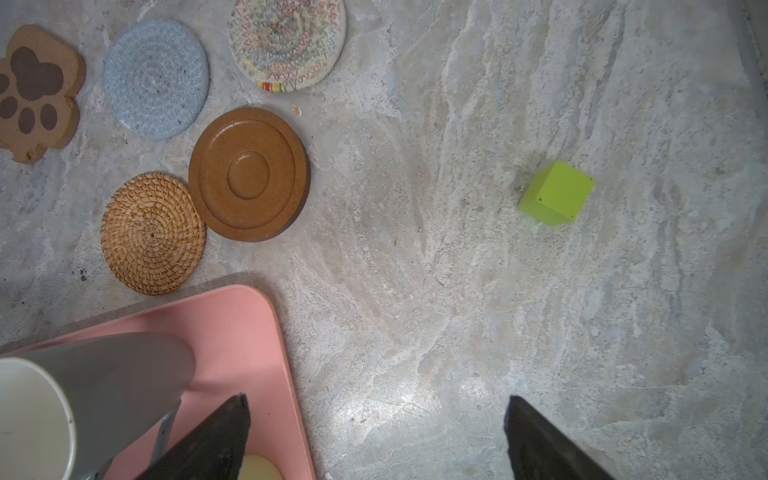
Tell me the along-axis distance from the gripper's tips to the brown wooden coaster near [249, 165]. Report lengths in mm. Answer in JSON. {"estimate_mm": 183}
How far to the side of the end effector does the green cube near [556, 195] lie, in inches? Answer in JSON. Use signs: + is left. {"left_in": -4.9}
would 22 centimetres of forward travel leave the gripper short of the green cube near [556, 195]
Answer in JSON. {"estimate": false}
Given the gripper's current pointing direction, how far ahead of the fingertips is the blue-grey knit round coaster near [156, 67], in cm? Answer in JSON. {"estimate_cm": 23.9}
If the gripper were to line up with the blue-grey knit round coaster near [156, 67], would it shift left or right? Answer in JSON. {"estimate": "left"}
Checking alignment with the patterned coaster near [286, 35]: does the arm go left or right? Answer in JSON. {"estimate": "left"}
